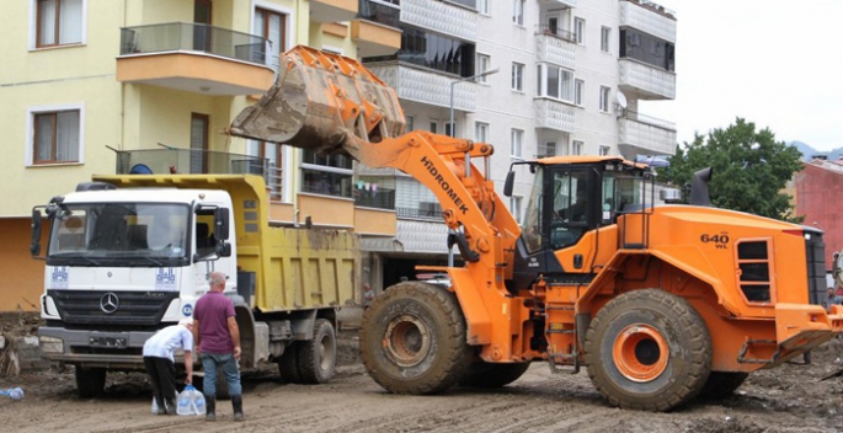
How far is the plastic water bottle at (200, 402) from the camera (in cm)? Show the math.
Edges: (199, 390), (200, 415)
Actual size ≈ 29.9 cm
Size in pixels = √((200 - 199)² + (415 - 390)²) = 25 px
Focal length ≈ 1270 px
Depth = focal length · actual size / size in pixels = 1270 · 29.9 / 25 = 1518.9 cm
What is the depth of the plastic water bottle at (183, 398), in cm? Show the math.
Edges: (185, 385), (185, 415)
Actual size ≈ 36.2 cm
Size in pixels = 415 - 385 = 30 px
Depth = focal length · actual size / size in pixels = 1270 · 36.2 / 30 = 1532.5 cm
